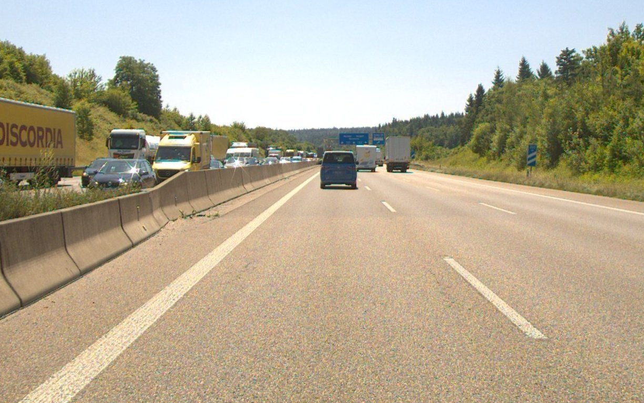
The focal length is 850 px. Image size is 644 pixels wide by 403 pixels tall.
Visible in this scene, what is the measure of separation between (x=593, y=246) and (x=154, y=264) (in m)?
7.63

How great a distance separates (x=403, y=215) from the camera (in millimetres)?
22485

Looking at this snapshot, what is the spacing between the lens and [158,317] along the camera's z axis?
8.24 metres

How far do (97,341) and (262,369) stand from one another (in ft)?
5.63

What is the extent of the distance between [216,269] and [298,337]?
4488mm

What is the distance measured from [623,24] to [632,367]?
227 ft

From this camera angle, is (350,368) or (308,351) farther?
(308,351)

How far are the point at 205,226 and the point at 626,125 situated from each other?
38.3m

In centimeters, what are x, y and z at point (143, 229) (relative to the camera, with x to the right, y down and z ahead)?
(-329, 49, 1591)

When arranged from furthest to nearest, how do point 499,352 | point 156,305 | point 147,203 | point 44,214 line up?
point 147,203 → point 44,214 → point 156,305 → point 499,352

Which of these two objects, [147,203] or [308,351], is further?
[147,203]

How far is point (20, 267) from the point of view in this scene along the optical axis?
9.17m

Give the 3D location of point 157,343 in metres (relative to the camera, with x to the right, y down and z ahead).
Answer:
(-1.36, 1.12, 7.17)

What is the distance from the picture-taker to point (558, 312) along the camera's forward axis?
334 inches

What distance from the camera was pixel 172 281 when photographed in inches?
415

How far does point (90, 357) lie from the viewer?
6604 mm

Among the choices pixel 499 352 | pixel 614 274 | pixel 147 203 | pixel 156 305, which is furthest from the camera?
pixel 147 203

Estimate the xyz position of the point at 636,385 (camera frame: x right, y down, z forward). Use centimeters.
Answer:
(219, 122, 590)

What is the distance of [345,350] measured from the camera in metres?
6.86

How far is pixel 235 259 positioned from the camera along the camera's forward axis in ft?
42.0

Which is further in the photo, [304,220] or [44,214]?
[304,220]

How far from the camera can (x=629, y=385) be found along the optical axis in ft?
19.3

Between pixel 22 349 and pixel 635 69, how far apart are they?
197ft
